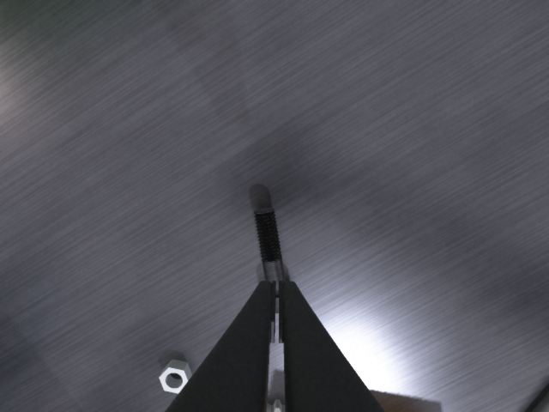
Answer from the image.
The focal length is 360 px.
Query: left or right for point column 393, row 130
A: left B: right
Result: B: right
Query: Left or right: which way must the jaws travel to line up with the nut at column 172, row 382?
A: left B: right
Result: A: left
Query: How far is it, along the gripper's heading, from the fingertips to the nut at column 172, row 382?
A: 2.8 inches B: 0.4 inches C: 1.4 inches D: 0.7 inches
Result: A: 2.8 inches
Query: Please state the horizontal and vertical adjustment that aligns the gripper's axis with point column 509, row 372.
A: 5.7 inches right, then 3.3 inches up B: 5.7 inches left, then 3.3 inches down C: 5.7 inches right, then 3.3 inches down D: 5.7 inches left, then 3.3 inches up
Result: C: 5.7 inches right, then 3.3 inches down
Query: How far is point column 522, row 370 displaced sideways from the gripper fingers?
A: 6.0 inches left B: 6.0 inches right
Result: B: 6.0 inches right
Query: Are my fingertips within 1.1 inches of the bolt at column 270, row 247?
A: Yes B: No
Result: B: No
